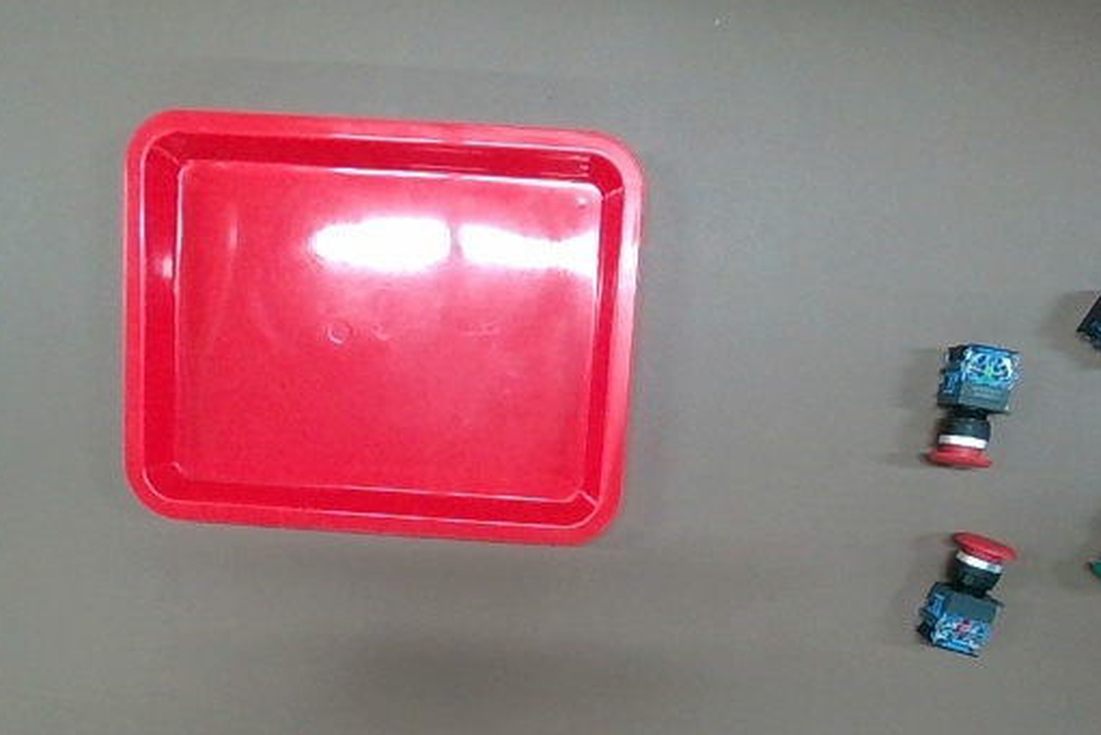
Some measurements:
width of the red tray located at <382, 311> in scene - 0.33 m.
